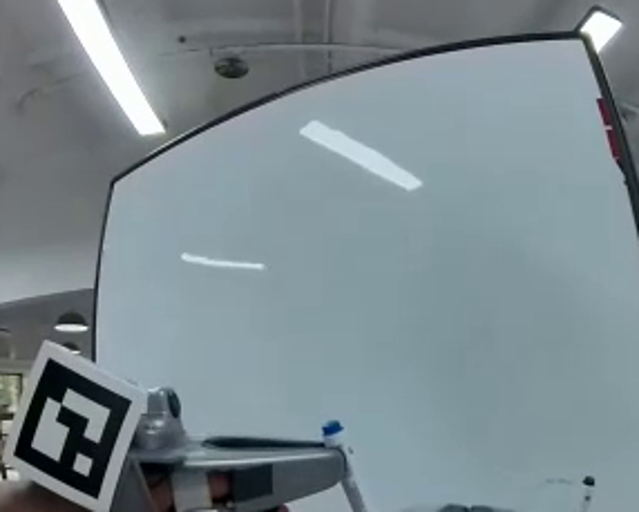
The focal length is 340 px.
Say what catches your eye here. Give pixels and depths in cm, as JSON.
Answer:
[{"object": "whiteboard", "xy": [398, 305], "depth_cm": 47.9}]

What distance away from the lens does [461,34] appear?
2.20 meters

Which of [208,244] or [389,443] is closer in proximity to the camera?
[389,443]

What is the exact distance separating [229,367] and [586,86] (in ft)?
2.56

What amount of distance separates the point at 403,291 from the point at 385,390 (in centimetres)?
14.6

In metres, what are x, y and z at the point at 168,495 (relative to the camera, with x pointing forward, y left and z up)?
(0.167, 0.095, -0.122)

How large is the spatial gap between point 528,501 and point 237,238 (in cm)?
65.4

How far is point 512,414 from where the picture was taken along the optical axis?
35.1cm

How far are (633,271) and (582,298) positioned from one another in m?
0.09

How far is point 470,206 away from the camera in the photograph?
46.7cm

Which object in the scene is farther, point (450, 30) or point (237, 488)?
point (450, 30)

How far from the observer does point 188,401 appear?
64.9 centimetres

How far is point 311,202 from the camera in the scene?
61.2cm

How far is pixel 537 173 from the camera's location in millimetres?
431

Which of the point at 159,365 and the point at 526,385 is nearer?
the point at 526,385

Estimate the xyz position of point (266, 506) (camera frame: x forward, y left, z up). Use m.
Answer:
(0.173, 0.042, -0.139)

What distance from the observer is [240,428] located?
570mm

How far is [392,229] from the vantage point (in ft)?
1.71
